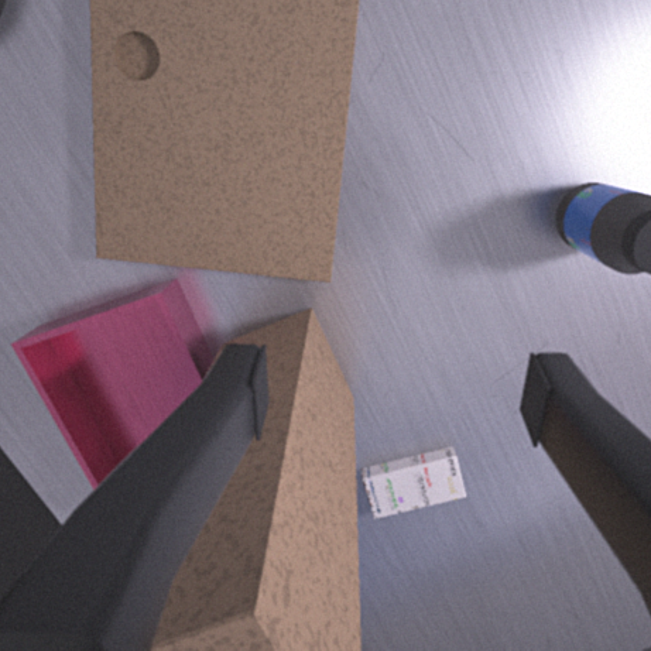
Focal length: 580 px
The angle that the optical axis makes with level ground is 71 degrees.
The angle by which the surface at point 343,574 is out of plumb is 0 degrees.
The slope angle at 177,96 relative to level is 0 degrees.
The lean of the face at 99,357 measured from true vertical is 90 degrees.
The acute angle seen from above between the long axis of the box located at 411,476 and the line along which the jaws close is 16 degrees.
